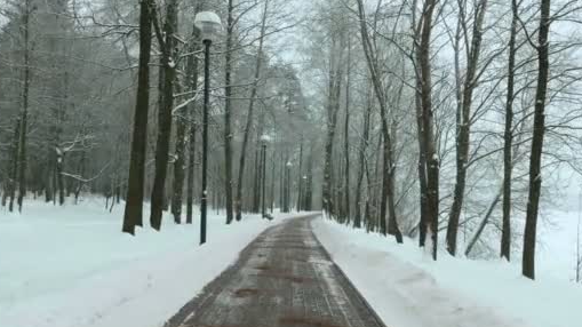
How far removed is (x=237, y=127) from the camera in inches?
1409

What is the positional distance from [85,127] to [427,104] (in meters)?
29.0

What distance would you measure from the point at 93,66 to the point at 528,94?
76.9 ft

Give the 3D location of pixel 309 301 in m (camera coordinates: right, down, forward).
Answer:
(0.29, 2.19, 8.46)

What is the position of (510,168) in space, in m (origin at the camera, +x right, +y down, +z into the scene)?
(6.82, 0.16, 16.37)

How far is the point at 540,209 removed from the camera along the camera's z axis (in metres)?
24.2

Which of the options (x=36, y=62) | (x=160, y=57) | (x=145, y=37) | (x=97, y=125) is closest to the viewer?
(x=145, y=37)

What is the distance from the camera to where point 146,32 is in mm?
14951

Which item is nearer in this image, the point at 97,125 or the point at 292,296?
the point at 292,296

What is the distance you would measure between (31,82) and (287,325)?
89.9ft

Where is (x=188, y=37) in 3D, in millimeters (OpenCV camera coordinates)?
(-4335, -5330, 22878)

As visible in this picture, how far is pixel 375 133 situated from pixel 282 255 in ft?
74.5

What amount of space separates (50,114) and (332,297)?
29895mm

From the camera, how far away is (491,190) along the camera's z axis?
3113 cm

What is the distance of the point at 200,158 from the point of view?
3489 centimetres

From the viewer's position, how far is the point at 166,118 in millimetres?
17150

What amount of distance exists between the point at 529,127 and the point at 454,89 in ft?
11.9

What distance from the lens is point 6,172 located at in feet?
113

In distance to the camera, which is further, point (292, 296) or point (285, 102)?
point (285, 102)

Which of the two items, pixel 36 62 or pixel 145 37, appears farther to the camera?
pixel 36 62

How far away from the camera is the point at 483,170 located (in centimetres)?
3115

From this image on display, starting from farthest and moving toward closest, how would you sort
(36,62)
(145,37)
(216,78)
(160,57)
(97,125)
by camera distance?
(97,125)
(36,62)
(216,78)
(160,57)
(145,37)

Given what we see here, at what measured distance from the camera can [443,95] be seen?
88.3 feet
